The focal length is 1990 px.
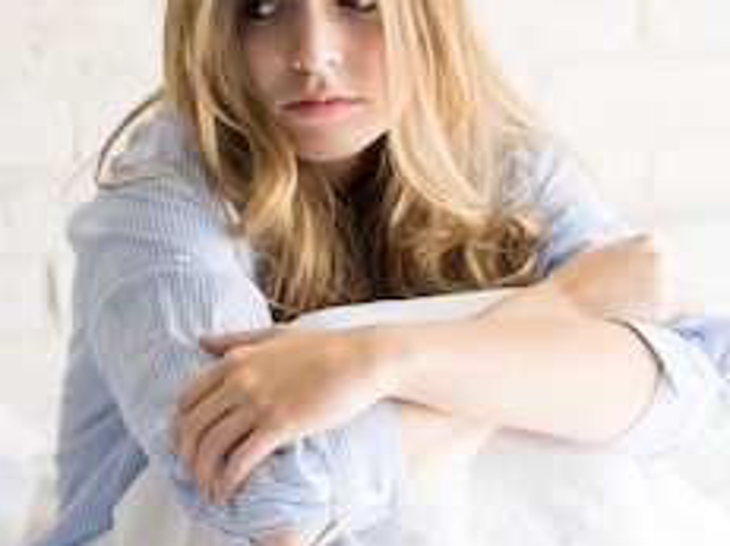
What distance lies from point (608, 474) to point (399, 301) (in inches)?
10.4

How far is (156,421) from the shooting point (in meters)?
1.49

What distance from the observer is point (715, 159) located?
2.49 meters

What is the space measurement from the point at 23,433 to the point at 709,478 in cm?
73

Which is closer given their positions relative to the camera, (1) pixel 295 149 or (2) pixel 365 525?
(2) pixel 365 525

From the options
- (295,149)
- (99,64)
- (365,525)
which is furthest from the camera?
(99,64)

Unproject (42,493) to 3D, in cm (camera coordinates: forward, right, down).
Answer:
(223, -36, 25)

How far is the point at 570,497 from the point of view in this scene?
148cm

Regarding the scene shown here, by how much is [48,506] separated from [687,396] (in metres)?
0.90

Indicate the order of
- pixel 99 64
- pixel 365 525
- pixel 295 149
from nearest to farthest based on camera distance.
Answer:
pixel 365 525, pixel 295 149, pixel 99 64

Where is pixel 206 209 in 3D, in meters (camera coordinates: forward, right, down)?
(1.64, -0.13, -0.05)

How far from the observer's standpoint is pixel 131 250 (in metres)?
1.60

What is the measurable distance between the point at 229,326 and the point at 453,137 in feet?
1.09

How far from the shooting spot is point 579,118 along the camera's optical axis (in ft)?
7.98

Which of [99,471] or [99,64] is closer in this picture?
[99,471]

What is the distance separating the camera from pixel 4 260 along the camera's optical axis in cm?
226

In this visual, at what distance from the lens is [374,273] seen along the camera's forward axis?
1820 millimetres

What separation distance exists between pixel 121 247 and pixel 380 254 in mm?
288

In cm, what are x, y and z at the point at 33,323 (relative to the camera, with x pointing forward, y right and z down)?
(228, -38, 6)

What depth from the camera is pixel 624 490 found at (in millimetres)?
1487

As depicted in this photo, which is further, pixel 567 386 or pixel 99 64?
pixel 99 64

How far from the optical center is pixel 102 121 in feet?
7.47

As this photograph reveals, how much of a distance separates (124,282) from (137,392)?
98 mm
